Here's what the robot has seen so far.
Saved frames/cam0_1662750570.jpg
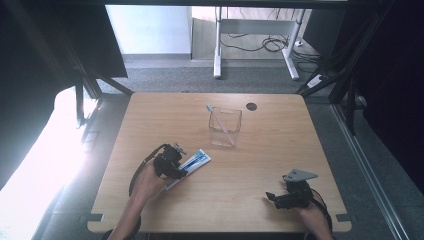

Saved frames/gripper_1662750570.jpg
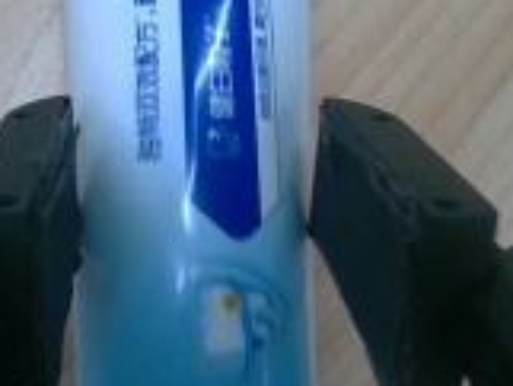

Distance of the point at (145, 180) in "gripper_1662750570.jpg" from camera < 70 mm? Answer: No.
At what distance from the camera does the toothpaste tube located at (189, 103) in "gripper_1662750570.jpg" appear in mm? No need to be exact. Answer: 100 mm.
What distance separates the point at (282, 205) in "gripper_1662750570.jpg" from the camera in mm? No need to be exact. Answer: 103 mm.
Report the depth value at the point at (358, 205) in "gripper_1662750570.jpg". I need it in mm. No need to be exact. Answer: 92 mm.
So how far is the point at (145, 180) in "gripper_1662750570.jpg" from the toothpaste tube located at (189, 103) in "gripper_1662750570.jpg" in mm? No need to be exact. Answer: 13 mm.
